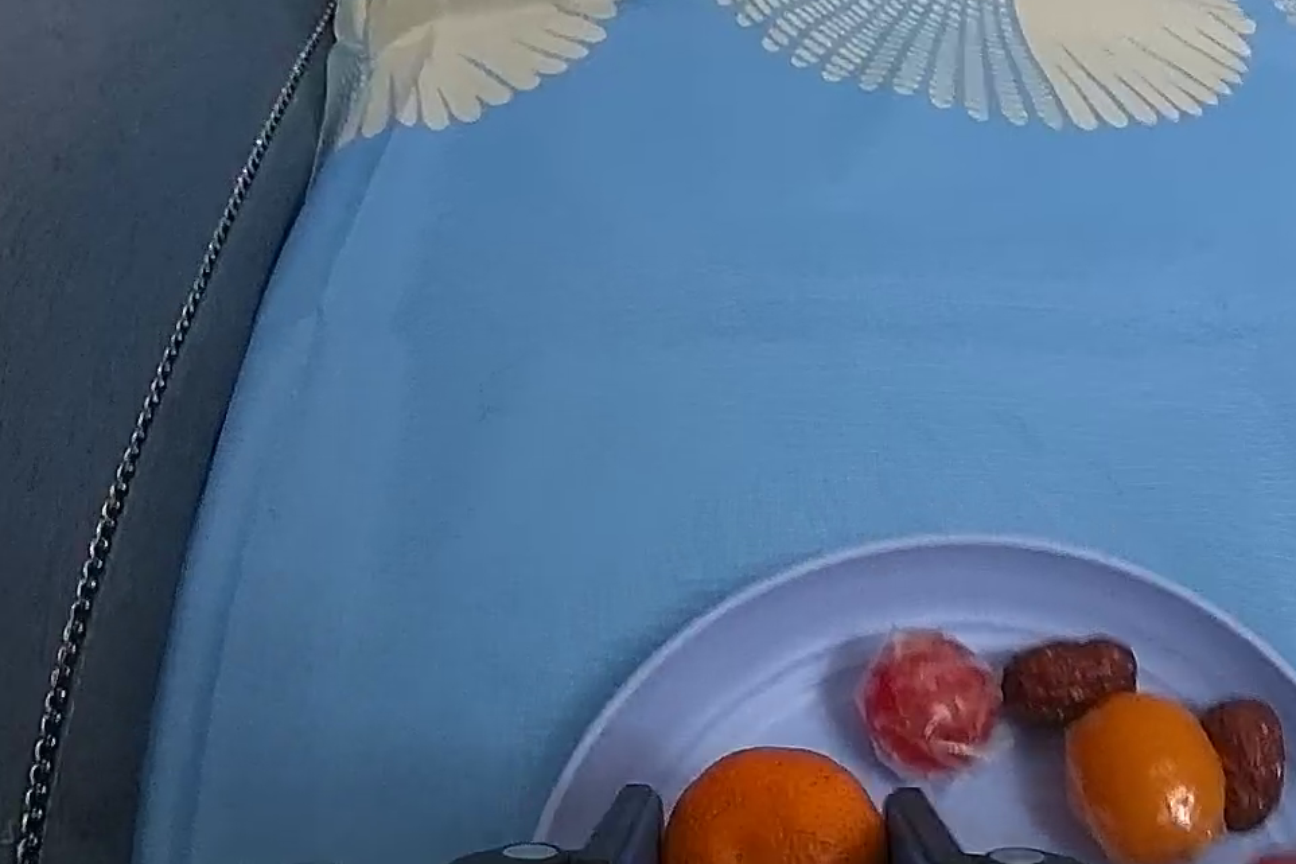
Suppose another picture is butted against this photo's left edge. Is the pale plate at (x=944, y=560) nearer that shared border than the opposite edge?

no

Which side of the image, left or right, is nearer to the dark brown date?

right

